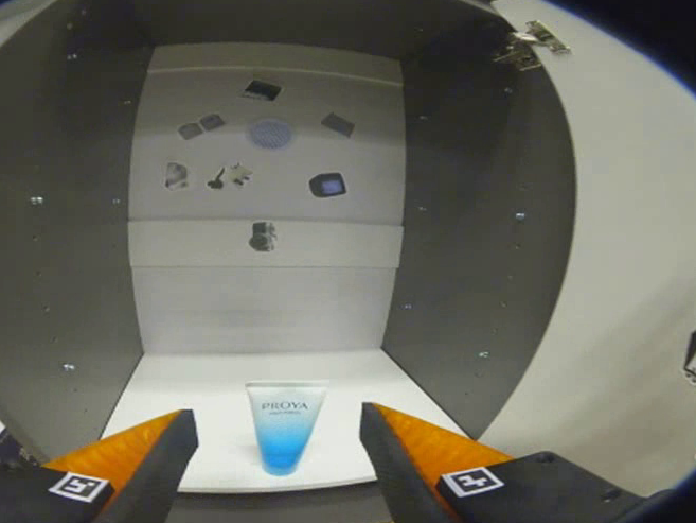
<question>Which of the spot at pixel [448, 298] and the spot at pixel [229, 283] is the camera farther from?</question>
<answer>spot at pixel [229, 283]</answer>
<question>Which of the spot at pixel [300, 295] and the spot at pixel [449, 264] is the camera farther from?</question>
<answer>spot at pixel [300, 295]</answer>
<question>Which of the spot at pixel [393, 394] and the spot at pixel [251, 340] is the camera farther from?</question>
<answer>spot at pixel [251, 340]</answer>
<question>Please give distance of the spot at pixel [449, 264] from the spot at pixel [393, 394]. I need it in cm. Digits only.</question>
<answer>18</answer>
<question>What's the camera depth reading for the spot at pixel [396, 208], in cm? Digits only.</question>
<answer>47</answer>
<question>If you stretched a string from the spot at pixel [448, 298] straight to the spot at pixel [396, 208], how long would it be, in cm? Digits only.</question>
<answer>17</answer>
